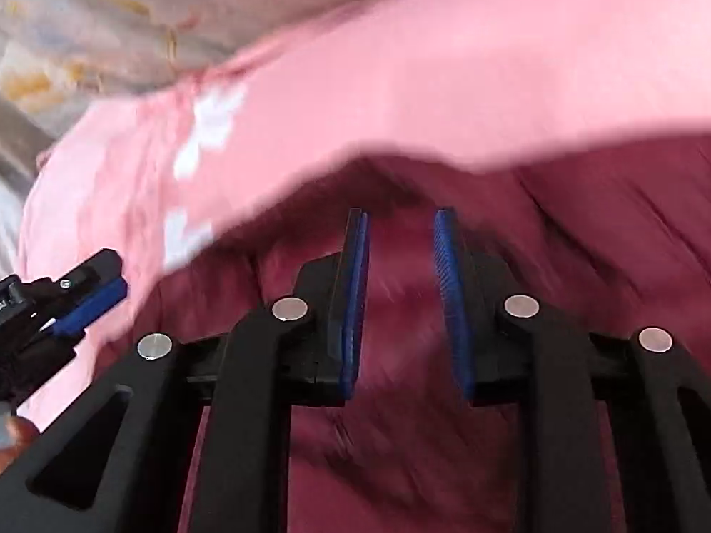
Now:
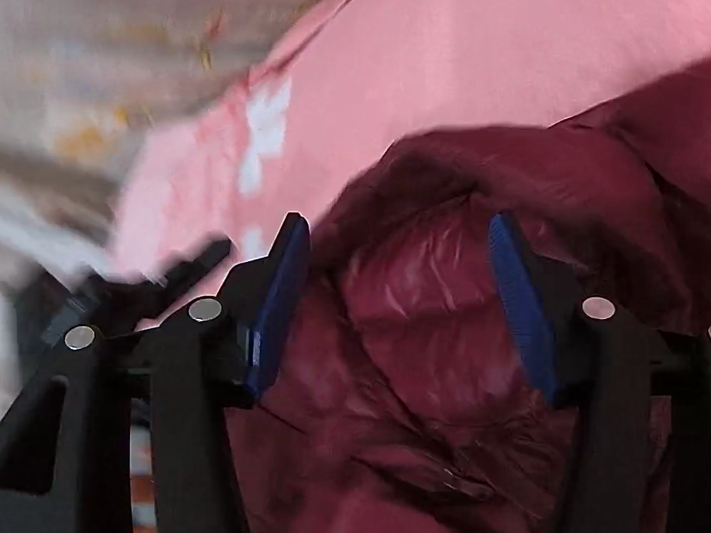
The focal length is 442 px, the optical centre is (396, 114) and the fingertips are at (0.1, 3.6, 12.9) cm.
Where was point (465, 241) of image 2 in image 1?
[387, 244]
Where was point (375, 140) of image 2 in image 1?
[317, 154]
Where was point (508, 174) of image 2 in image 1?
[439, 190]
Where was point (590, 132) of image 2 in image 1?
[502, 174]
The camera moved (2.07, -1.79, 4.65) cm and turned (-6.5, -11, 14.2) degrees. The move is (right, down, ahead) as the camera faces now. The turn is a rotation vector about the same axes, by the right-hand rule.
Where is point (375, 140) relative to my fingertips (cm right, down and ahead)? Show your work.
Same point in image 1: (317, 154)
Lens distortion: small
Without the rotation = (317, 154) rotated by (6.5, 11, -14.2) degrees = (408, 111)
Shift in x = 408 − 375 = 33 px
Pixels from centre = 408 − 396 = 12 px
Depth = (focal length × move right − pixels from centre × move ahead) / shift = (442 × 2.07 − 12 × 4.65) / 33 = (914.94 − 55.8) / 33 = 859.14 / 33 = 26.0 cm
Right of the camera = (x − centre x) × depth / focal length = (375 − 396) × 26.0 / 442 = -1.2 cm
Down from the camera = (y − centre y) × depth / focal length = (140 − 114) × 26.0 / 442 = 1.5 cm
Offset = (right, down, depth) − fingertips = (-1.2, 1.5, 26.0) − (0.1, 3.6, 12.9) = (-1.3, -2.1, 13.1) cm
Between the fingers? no
